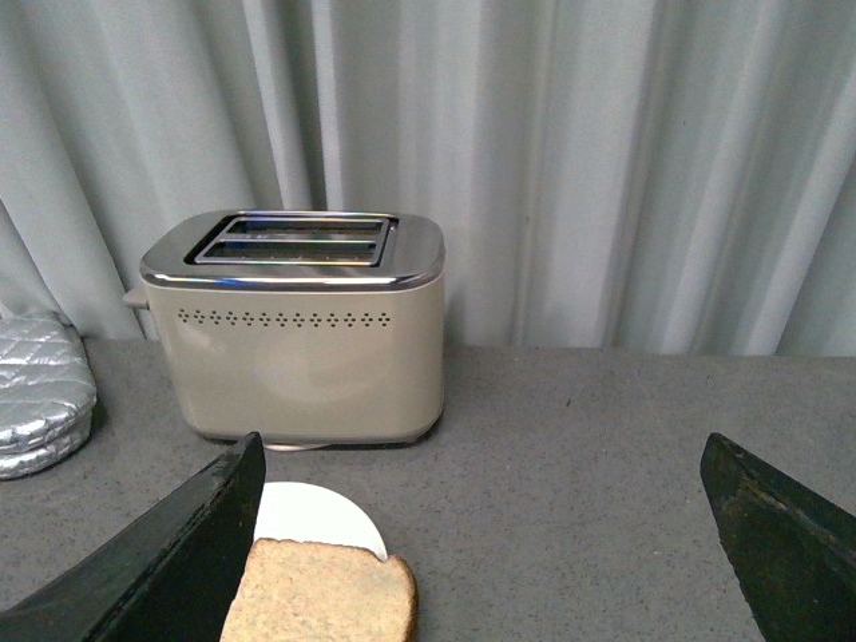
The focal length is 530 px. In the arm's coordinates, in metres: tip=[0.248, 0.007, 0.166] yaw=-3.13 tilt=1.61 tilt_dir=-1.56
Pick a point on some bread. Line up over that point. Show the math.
Bread: pixel (304, 591)
Spot straight below the gripper: below the image
Offset right in the image ≈ -0.098 m
Offset up in the image ≈ 0.152 m
Image right, in the arm's axes = (cos(yaw), sin(yaw)) = (cos(-3.13), sin(-3.13)) = (-1.000, -0.012)
Image up, in the arm's axes = (-sin(yaw), cos(yaw)) = (0.012, -1.000)
Move = offset right × image right + offset up × image up = -0.098 × (-1.000, -0.012) + 0.152 × (0.012, -1.000) = (0.100, -0.151) m
New position = tip + move = (0.248, 0.007) + (0.100, -0.151) = (0.348, -0.144) m
Length of the move = √(0.100² + (-0.151)²) = 0.181 m
Already lined up (within 0.02 m)? 0.181 ≥ 0.02, so no
